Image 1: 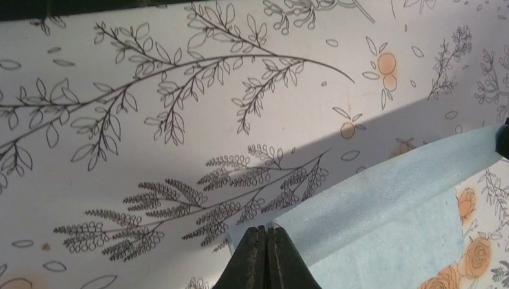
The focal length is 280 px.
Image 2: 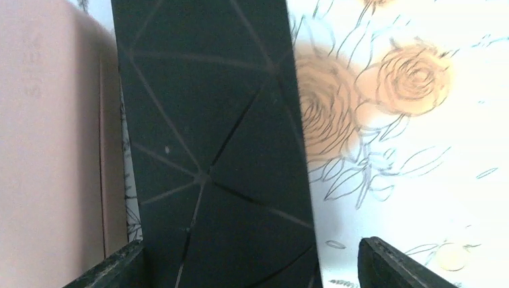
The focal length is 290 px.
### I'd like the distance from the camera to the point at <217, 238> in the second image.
3.2 inches

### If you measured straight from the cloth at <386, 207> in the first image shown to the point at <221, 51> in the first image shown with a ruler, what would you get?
3.6 inches

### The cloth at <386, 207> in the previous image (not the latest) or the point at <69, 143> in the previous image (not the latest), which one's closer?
the point at <69, 143> in the previous image (not the latest)

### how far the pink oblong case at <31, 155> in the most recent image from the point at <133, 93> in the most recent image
1.6 inches

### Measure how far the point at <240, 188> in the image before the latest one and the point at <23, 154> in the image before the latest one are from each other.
2.9 inches

